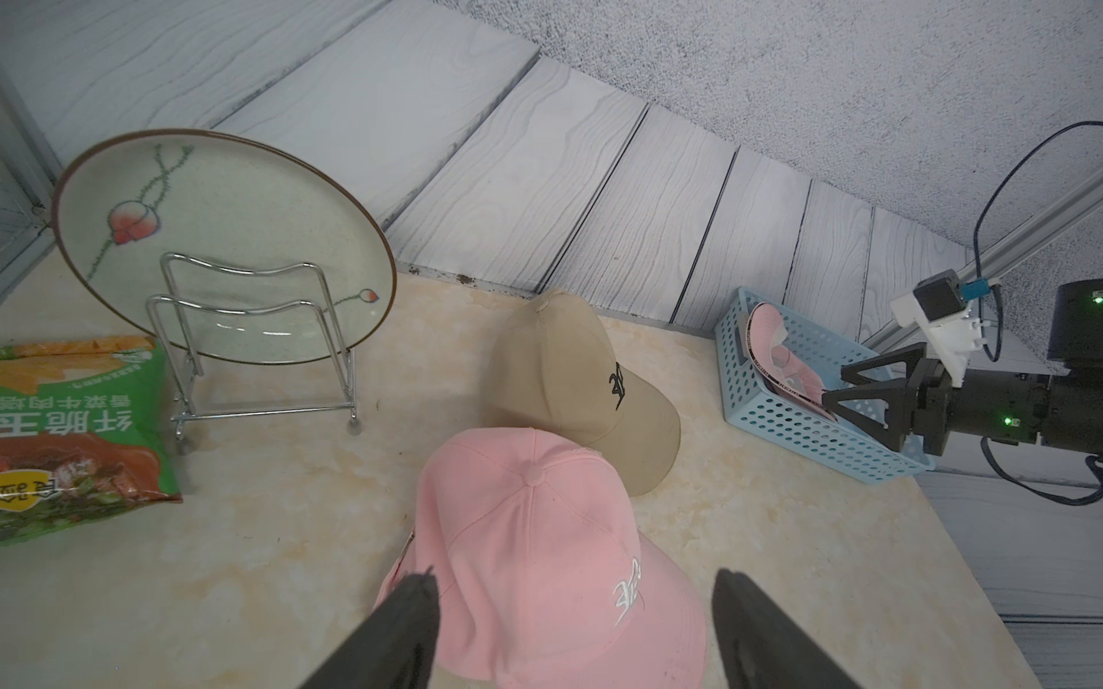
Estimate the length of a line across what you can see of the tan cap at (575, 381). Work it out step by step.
Physical size ≈ 23.3 cm
Endpoints: (496, 342), (679, 433)
Apparent size = √((679 − 496)² + (433 − 342)²) = 204 px
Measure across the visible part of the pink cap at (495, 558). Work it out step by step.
Physical size ≈ 24.8 cm
Endpoints: (399, 558), (668, 558)
Apparent size = 668 − 399 = 269 px
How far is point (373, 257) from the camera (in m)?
0.28
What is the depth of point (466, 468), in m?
0.28
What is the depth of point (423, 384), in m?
0.39
